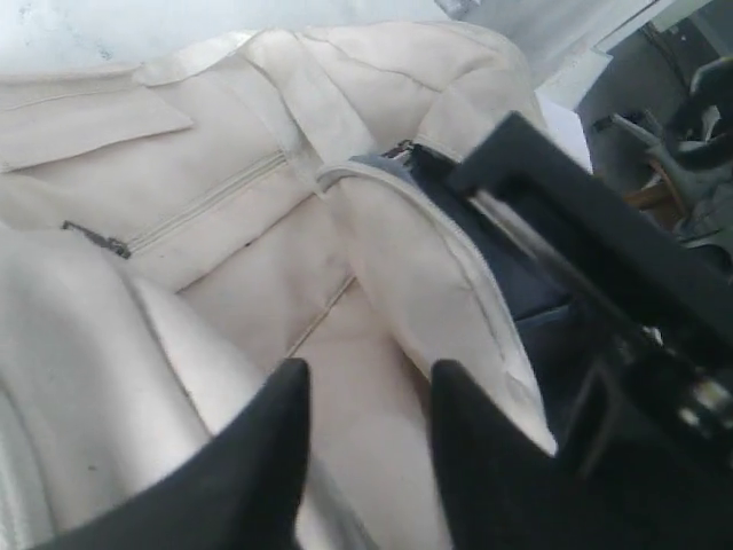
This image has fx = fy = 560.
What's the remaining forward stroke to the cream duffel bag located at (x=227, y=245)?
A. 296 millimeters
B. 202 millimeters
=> B.
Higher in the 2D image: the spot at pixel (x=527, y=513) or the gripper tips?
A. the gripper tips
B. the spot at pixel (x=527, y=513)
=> A.
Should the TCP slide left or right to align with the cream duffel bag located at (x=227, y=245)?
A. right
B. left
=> B.
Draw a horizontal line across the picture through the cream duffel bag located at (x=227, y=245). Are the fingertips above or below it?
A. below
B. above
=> A.
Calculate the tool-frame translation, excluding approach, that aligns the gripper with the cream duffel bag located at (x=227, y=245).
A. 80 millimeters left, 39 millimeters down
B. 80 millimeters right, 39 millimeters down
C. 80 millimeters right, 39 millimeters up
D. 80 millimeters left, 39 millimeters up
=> A.
